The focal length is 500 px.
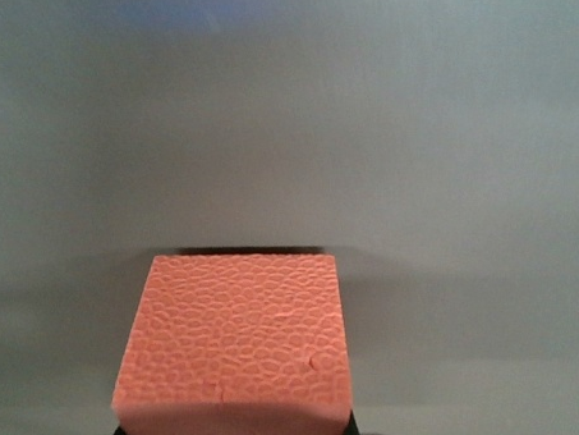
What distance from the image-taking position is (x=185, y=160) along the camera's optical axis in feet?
0.48

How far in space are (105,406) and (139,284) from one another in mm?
65

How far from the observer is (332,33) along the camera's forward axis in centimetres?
13.2

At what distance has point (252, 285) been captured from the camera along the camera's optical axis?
146mm

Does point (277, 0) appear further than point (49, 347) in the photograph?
No

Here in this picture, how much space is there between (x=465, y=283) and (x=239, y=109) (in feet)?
0.32

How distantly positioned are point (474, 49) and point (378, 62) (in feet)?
0.08

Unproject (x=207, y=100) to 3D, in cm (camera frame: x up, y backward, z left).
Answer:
(3.3, -14.0, 2.3)

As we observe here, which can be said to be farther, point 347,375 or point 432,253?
point 432,253

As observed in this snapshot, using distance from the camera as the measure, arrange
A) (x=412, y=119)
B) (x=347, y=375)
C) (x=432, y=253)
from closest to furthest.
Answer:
(x=347, y=375)
(x=412, y=119)
(x=432, y=253)

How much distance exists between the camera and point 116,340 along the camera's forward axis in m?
0.18

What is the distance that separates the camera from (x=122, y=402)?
4.52 inches

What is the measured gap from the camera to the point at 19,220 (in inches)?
6.17

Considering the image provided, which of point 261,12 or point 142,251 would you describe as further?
point 142,251

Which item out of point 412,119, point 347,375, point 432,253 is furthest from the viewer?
point 432,253

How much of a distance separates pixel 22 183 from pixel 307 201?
8.9 centimetres

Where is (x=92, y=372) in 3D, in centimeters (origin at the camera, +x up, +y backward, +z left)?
(-6.1, -18.9, 7.7)

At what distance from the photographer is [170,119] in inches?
5.59

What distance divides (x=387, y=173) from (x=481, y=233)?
0.04 metres

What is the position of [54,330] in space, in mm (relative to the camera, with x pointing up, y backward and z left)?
(-42, -178, 87)

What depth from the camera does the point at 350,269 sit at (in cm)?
16.7

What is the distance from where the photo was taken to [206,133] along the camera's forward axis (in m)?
0.14
